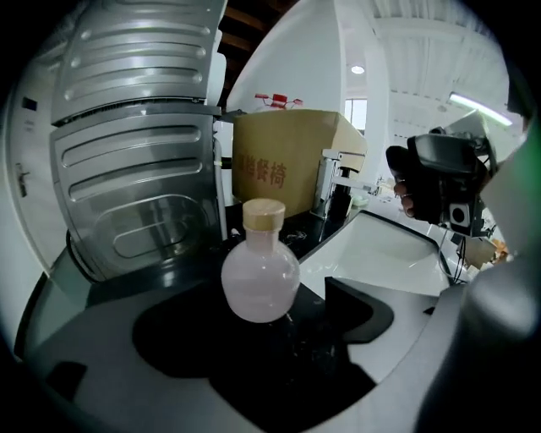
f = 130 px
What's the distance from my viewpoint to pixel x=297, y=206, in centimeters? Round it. The depth is 43 centimeters.
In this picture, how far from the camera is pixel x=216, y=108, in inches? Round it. Roughly 12 inches from the viewpoint.
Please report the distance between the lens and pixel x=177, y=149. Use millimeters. About 283 millimeters from the camera.
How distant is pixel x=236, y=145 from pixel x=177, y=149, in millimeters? Roughly 378 millimeters in a straight line.
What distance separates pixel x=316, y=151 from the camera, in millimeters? It's 334 millimeters away.
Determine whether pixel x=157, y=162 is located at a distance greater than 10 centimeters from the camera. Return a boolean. True
